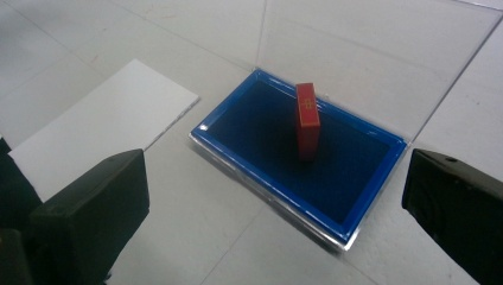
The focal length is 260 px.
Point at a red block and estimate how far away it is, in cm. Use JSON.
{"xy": [307, 119], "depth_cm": 14.1}
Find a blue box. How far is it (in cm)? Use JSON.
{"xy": [231, 147], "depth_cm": 18.8}
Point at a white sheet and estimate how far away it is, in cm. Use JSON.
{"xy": [101, 124], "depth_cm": 23.9}
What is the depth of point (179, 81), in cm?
25.7
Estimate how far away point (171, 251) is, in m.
0.171
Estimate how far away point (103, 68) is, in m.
0.284
